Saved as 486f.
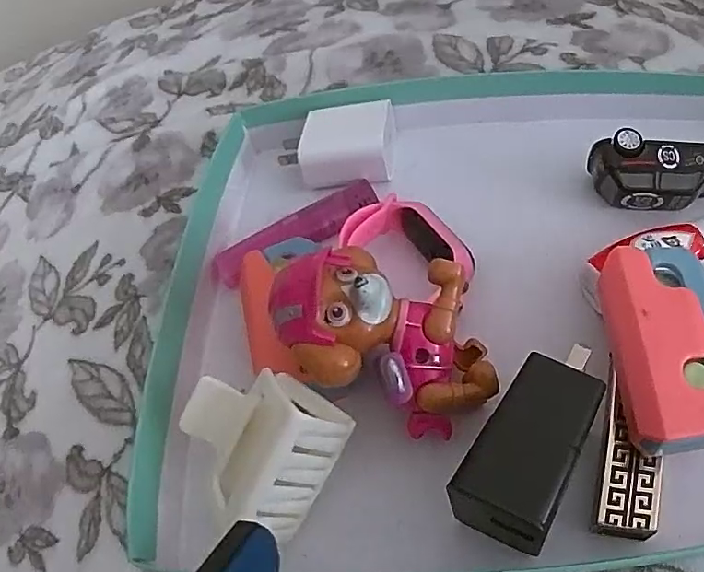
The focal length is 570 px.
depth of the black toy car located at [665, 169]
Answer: 20.7 centimetres
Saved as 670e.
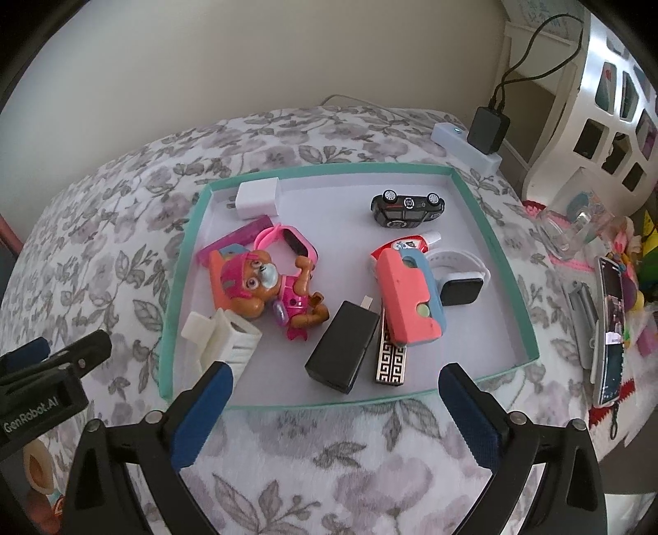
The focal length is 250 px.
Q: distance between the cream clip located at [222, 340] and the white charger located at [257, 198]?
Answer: 14.3 centimetres
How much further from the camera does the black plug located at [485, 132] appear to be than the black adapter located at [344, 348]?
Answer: 10.2 centimetres
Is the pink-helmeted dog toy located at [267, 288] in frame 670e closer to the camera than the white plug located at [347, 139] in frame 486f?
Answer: yes
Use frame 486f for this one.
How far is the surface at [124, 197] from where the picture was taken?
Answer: 32.8 centimetres
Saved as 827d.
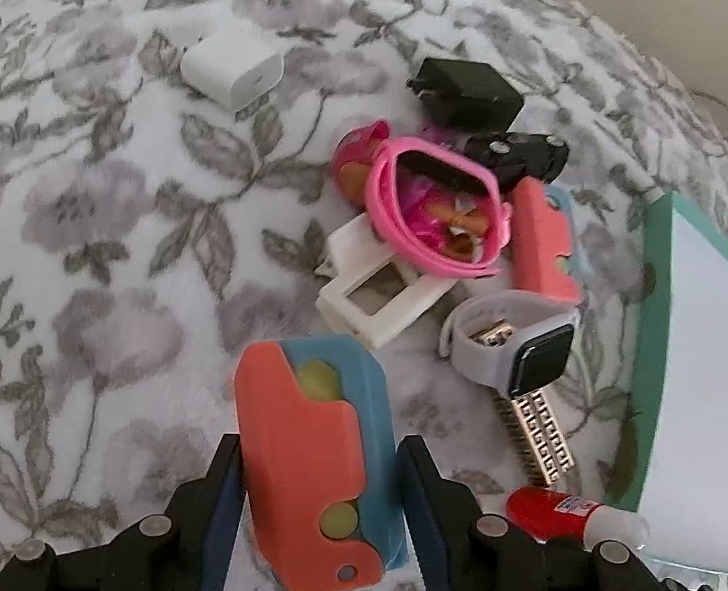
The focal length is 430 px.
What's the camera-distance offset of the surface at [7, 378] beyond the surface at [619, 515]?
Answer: 2.2 centimetres
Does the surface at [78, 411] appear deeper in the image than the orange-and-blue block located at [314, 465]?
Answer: yes
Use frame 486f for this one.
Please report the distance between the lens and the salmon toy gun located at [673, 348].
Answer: 14.8 centimetres
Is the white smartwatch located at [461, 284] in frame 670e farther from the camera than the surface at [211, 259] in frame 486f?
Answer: no
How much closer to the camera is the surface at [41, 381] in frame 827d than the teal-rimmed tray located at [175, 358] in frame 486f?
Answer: 7.0 centimetres
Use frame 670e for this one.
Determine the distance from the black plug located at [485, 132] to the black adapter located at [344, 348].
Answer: 33.3 centimetres
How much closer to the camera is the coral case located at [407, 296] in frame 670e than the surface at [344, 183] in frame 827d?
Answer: 2.4 centimetres
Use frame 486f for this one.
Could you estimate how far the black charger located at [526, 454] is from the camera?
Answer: 14.2 centimetres
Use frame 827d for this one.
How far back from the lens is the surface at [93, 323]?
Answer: 16.2 centimetres
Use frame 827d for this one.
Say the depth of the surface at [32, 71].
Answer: 19.6 centimetres
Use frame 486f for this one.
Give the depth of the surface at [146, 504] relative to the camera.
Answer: 18.1 centimetres
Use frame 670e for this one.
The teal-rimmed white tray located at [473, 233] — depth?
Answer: 23.0 centimetres
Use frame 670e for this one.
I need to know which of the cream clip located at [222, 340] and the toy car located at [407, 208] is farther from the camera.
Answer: the toy car
